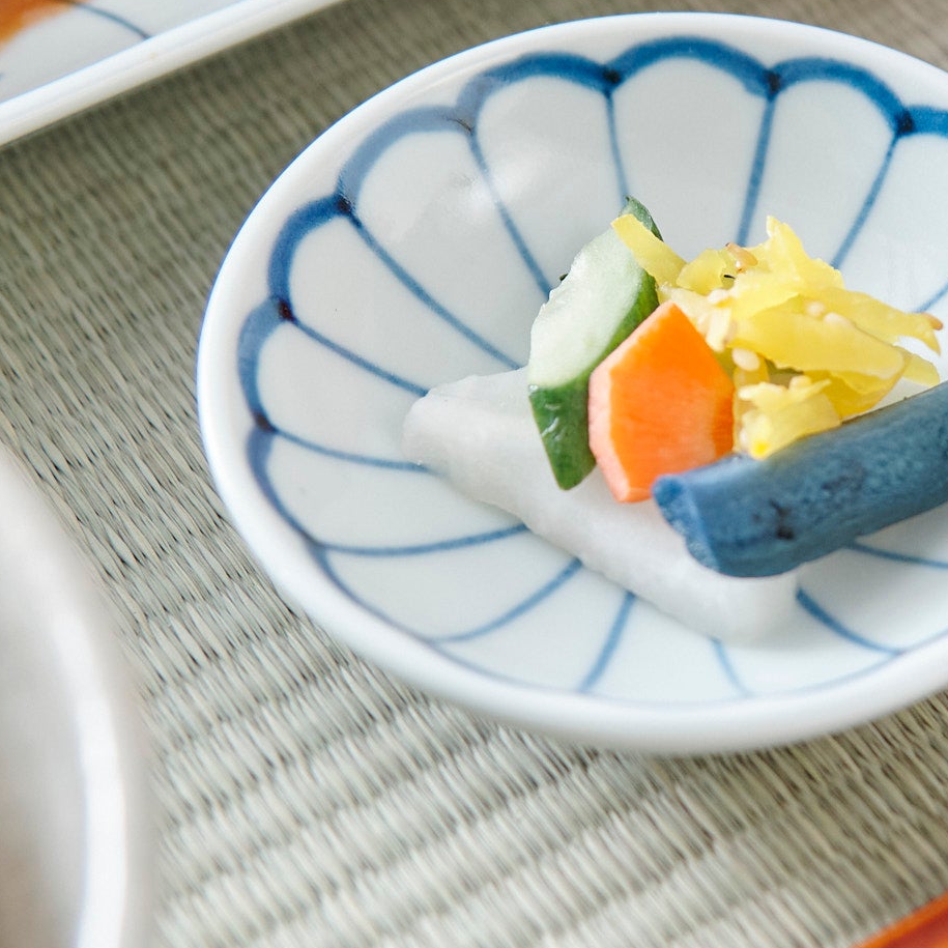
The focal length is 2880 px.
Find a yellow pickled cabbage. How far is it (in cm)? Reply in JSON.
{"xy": [788, 332], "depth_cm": 28.5}
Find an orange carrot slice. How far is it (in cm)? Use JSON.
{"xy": [658, 404], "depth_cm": 28.5}
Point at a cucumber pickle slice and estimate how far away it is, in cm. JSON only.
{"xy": [583, 340], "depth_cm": 29.1}
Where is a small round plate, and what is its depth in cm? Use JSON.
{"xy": [712, 170], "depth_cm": 32.2}
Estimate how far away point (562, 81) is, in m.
0.318
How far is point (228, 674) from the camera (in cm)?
30.1
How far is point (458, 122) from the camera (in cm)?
31.4
